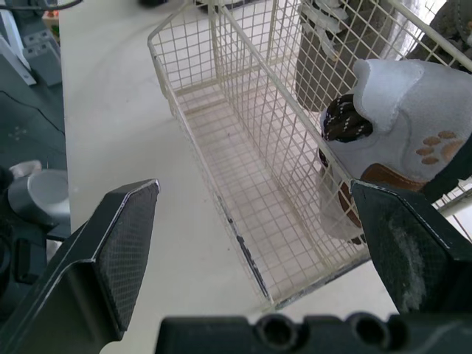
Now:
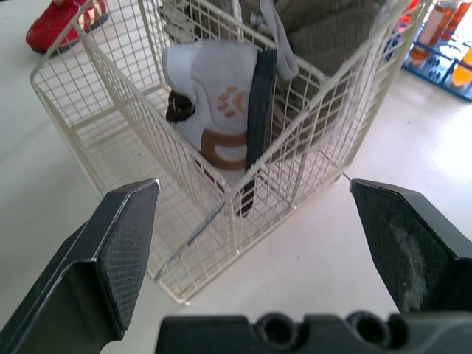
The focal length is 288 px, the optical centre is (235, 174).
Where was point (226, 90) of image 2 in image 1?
[439, 134]
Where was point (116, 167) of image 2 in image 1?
[207, 141]
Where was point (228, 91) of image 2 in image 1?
[442, 136]
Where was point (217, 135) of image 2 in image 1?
[396, 176]
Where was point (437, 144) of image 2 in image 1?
out of view
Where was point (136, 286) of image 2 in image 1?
on the gripper
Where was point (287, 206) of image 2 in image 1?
hidden
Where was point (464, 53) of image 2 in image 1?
out of view
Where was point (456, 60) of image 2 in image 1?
out of view
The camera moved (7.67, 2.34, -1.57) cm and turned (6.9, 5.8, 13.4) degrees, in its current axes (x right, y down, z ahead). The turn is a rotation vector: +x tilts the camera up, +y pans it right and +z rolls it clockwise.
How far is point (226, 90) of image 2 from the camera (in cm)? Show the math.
In image 1: (439, 134)
Lens distortion: too large to triangulate
Depth by eye ≈ 15.1 cm
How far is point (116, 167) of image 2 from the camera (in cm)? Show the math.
In image 1: (207, 141)
Lens distortion: small
With the camera's turn undone = (207, 141) rotated by (-6.9, -5.8, -13.4) degrees = (175, 186)
Disparity in x = 175 − 116 = 59 px
Pixels from centre = 175 − 235 = -60 px
Depth = (focal length × move right − pixels from centre × move ahead) ÷ disparity = (288 × 7.67 − (-60) × (-1.57)) ÷ 59 = (2208.96 − 94.2) ÷ 59 = 2114.76 ÷ 59 = 35.8 cm
